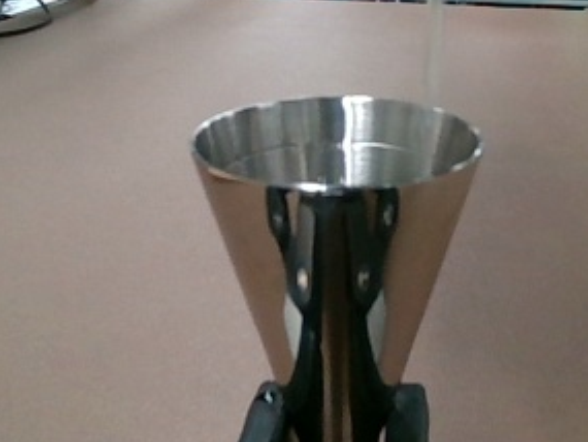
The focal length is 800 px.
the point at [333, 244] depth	0.11 metres
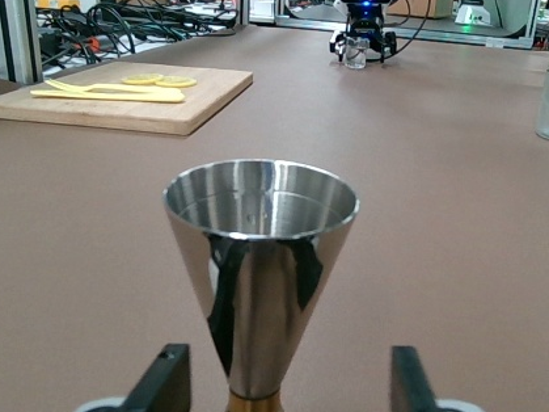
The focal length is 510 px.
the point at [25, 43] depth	0.68 metres
